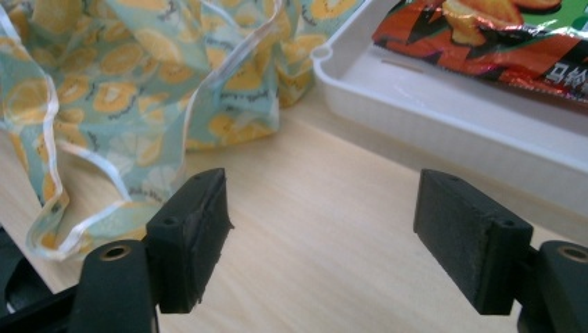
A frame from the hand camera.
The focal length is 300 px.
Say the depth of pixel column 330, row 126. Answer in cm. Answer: 22.6
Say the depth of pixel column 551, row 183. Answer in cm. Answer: 15.4
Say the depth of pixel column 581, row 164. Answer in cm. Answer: 13.9
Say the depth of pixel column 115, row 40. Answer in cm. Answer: 32.0
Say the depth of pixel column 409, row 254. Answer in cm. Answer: 16.9
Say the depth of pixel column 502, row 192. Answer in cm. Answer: 17.7
